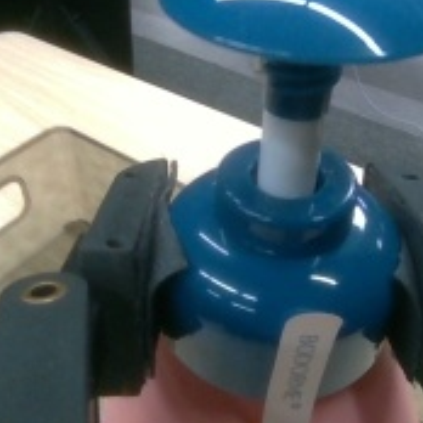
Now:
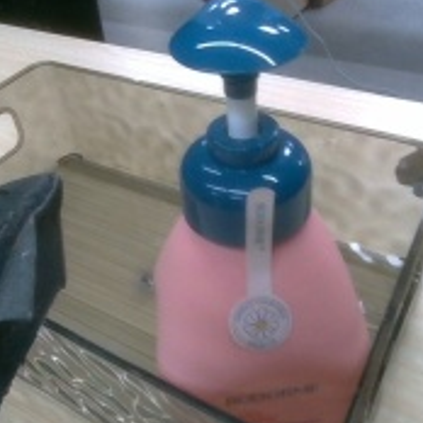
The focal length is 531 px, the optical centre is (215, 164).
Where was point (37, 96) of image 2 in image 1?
[50, 161]
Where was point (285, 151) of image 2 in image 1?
moved
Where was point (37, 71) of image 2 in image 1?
[52, 137]
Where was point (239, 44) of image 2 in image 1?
moved
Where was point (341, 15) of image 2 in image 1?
hidden
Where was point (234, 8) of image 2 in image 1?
moved
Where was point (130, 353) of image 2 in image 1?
out of view
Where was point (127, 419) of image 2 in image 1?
out of view
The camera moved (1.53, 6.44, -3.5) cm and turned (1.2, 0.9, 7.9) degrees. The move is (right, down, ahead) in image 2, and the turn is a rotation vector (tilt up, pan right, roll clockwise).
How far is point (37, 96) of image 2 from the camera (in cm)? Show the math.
In image 1: (50, 161)
Lens distortion: small
Without the rotation = (50, 161) rotated by (-1.2, -0.9, -7.9) degrees = (43, 196)
Shift in y = 196 - 96 = 100 px
Pixels from centre = 196 - 164 = 32 px
Depth = (focal length × move down - pixels from centre × move ahead) / shift = (531 × 6.44 - 32 × (-3.5)) / 100 = (3419.64 - (-112)) / 100 = 3531.64 / 100 = 35.3 cm
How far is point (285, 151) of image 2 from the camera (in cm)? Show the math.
In image 1: it moved, so can't triangulate
Depth ≈ 14.4 cm
